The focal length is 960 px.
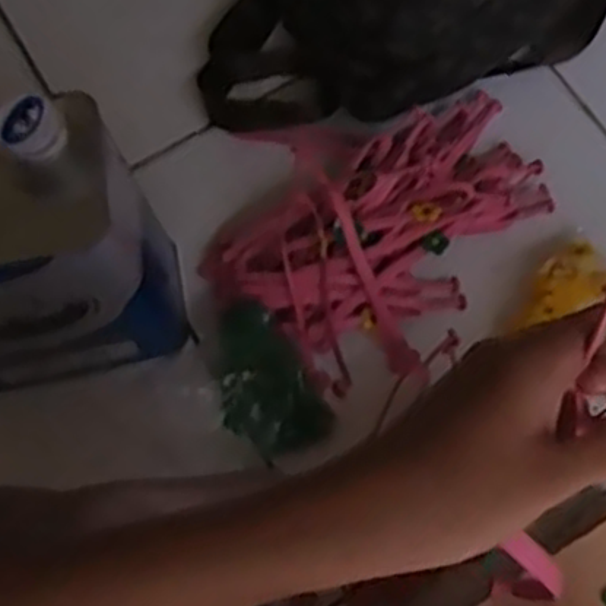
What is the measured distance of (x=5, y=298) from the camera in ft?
2.035

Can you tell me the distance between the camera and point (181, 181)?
0.828 metres

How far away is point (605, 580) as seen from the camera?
0.477 meters

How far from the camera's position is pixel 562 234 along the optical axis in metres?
0.775

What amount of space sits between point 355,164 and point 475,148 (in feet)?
0.380

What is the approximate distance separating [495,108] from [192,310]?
31.1 cm

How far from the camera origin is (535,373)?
0.980 ft

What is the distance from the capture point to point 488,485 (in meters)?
0.284

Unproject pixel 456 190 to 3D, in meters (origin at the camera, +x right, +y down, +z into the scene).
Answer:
(0.121, -0.089, 0.746)

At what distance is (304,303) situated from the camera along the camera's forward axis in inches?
29.71

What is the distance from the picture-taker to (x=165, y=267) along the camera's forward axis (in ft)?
2.620

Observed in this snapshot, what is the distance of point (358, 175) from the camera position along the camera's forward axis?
0.756m

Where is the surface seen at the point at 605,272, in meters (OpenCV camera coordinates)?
(0.245, -0.024, 0.755)

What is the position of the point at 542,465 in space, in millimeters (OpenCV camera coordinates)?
(72, 49, 289)

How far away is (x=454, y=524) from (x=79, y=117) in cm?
40.7
